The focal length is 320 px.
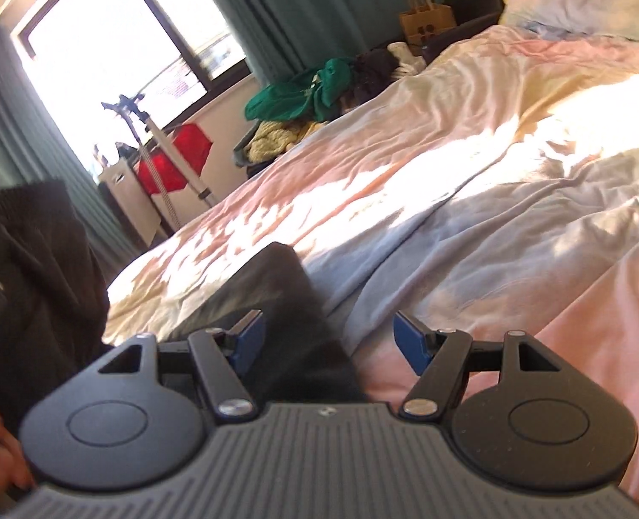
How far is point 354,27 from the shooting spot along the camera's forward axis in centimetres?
136.3

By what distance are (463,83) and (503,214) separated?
0.40 m

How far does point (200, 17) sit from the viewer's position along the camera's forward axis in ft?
4.49

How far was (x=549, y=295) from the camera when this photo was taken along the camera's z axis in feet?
0.54

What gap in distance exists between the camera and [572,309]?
140 mm

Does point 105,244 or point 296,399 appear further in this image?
point 105,244

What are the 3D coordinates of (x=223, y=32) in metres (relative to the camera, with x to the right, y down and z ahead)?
(-0.585, -1.328, 1.453)

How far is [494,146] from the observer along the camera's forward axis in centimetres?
31.0

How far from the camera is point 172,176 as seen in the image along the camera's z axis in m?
1.29

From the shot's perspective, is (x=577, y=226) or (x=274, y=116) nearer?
(x=577, y=226)

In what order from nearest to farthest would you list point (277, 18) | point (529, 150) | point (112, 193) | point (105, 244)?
point (529, 150) < point (112, 193) < point (277, 18) < point (105, 244)

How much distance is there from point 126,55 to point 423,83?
189.4 cm

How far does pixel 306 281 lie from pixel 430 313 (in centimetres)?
10.6

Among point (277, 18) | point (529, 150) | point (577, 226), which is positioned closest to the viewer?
point (577, 226)

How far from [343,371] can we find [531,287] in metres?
0.14

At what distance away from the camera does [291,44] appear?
4.591 feet

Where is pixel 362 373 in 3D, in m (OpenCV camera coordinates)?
(0.030, 0.081, 0.212)

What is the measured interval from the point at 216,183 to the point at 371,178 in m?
1.67

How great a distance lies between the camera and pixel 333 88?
1177 mm

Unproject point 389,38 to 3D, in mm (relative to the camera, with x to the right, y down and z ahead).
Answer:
(386, -1241, 1439)

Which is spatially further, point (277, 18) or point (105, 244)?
point (105, 244)

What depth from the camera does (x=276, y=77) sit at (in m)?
1.46

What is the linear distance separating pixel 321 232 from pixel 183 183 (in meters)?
1.18
